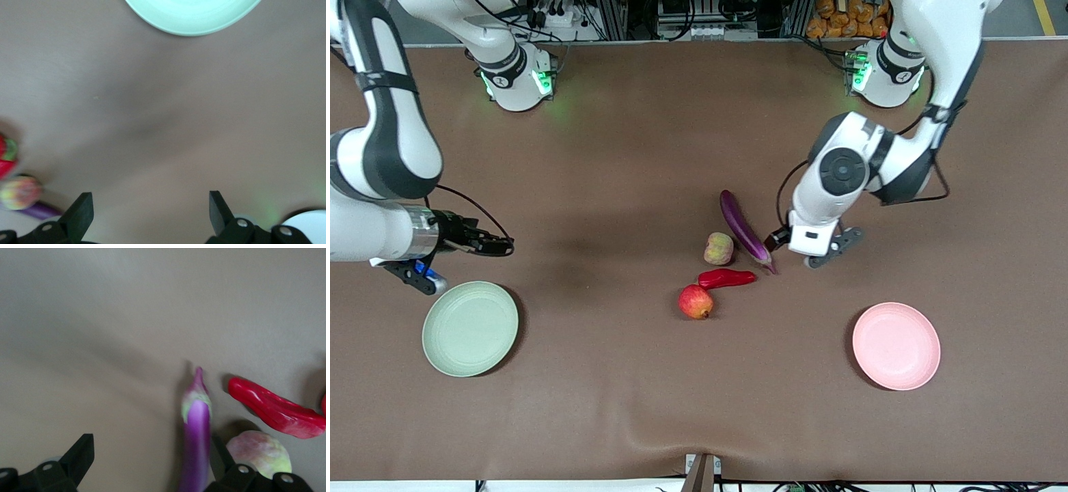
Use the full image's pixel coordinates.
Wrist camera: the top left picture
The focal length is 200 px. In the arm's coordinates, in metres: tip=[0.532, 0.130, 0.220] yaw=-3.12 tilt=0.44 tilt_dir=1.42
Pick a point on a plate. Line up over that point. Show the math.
Plate: at (193, 15)
Spot straight below the gripper: (167, 91)
Offset right in the picture ≈ 0.039 m
Offset up in the picture ≈ 0.122 m
Picture right, in the arm's axes = (cos(yaw), sin(yaw)) = (cos(-3.12), sin(-3.12)) = (-1.000, -0.022)
Picture up, in the arm's axes = (-sin(yaw), cos(yaw)) = (0.022, -1.000)
Move = offset right · picture right + offset up · picture up = 0.039 · (-1.000, -0.022) + 0.122 · (0.022, -1.000) = (-0.036, -0.123) m
Target = tip + move = (0.532, 0.130) + (-0.036, -0.123) = (0.496, 0.007) m
Length of the move = √((-0.036)² + (-0.123)²) = 0.128 m
Lined up before moving (within 0.02 m)? 0.128 ≥ 0.02, so no
